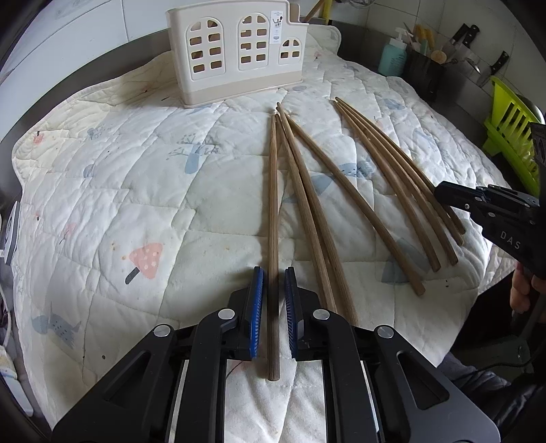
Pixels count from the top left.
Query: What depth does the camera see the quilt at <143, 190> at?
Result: 15.6 cm.
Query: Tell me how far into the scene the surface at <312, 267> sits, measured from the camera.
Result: 13.0 cm.
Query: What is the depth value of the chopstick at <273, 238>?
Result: 13.7 cm.
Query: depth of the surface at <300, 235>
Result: 14.2 cm.
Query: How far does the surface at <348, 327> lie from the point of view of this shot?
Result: 6.8 cm.
